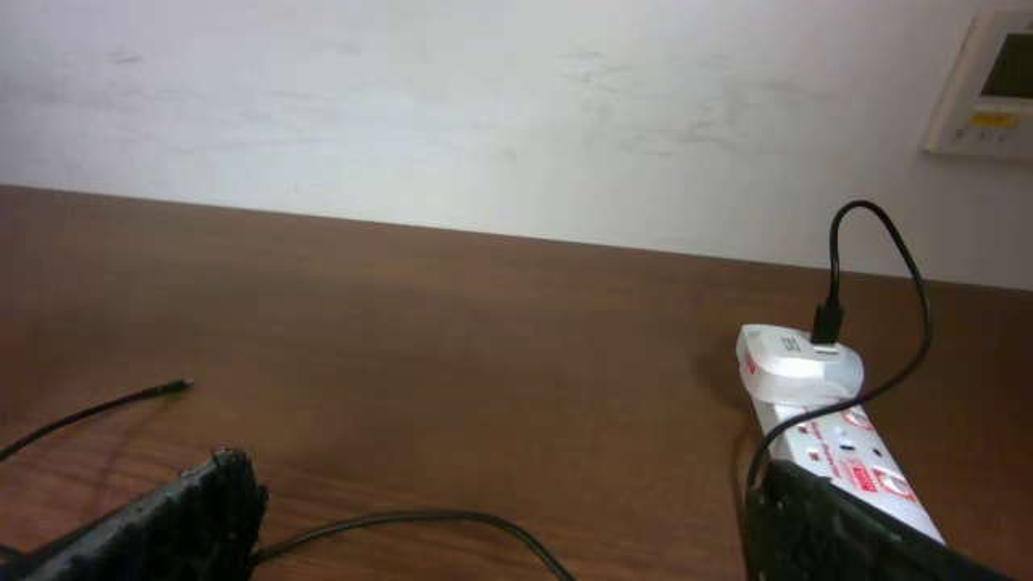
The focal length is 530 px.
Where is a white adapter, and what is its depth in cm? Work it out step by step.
Position in the image: (798, 373)
Endpoints: (794, 406), (803, 332)
Apparent size = √((803 - 794)² + (406 - 332)²) = 75 px
Physical size ≈ 5.1 cm
Depth = focal length · physical size / apparent size = 530 · 5.1 / 75 = 36.0 cm
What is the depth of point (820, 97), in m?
0.519
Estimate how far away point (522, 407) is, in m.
0.371
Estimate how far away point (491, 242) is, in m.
0.621
